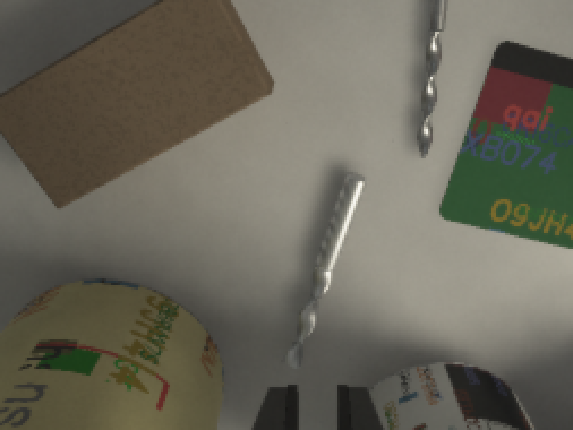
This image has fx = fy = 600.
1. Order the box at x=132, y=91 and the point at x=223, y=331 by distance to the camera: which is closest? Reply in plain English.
Between the box at x=132, y=91 and the point at x=223, y=331, the one that comes first in depth is the box at x=132, y=91.
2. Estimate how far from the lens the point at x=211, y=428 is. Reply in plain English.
The point at x=211, y=428 has a depth from the camera of 175 millimeters.
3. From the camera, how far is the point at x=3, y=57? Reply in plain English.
The distance from the camera to the point at x=3, y=57 comes out to 175 millimeters.
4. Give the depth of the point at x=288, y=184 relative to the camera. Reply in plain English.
The depth of the point at x=288, y=184 is 185 millimeters.
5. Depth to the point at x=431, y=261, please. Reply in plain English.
The depth at the point at x=431, y=261 is 192 millimeters.
